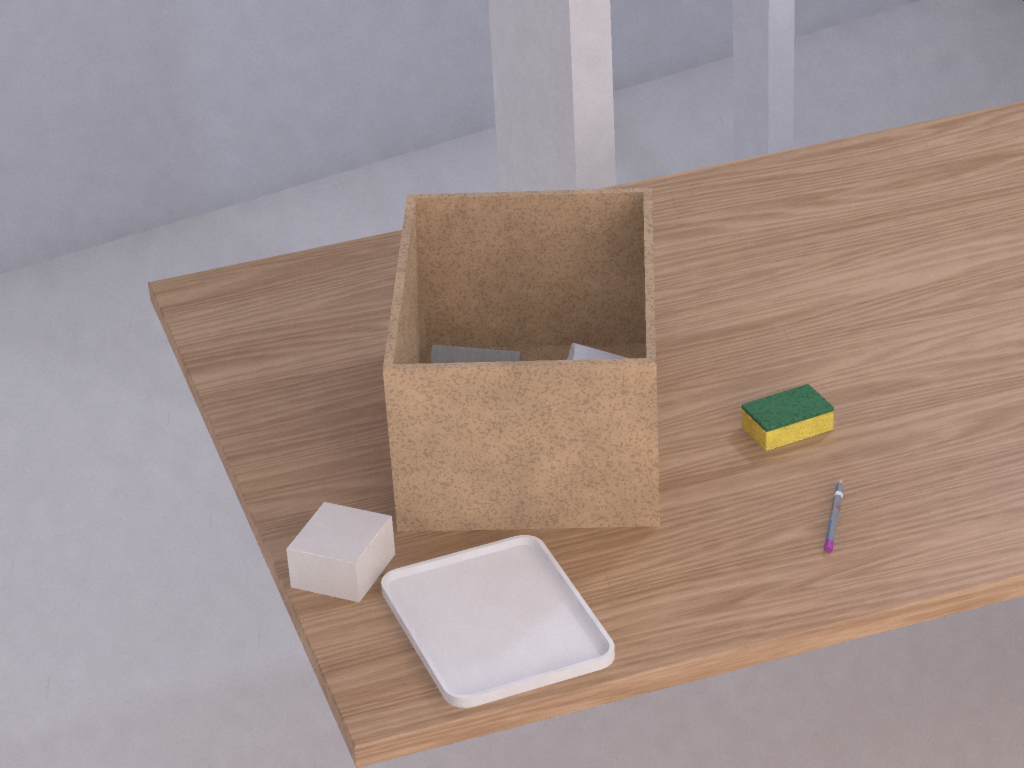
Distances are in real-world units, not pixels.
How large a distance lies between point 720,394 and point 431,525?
43.4 centimetres

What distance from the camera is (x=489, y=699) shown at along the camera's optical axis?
2714 mm

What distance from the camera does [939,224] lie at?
11.524 ft

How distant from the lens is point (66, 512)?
453.0 cm

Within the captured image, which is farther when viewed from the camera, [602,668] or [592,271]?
[592,271]

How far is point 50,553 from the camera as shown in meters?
4.430

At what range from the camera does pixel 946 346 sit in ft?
10.675

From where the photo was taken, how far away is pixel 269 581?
433.2cm

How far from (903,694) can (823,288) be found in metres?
0.887

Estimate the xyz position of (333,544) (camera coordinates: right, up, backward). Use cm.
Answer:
(-19.7, -17.7, -287.2)

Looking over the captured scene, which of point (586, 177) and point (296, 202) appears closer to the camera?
point (586, 177)

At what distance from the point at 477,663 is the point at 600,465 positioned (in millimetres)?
290

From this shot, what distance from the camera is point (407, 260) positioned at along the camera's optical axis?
306.9 cm

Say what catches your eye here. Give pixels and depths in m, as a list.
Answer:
- pencil [834, 517]: 2.945 m
- box [341, 551]: 2.860 m

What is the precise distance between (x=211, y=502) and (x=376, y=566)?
66.04 inches

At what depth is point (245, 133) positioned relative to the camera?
17.637ft

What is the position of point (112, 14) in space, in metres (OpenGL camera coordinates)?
(-0.782, 0.724, -5.101)

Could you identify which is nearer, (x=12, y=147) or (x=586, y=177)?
(x=586, y=177)
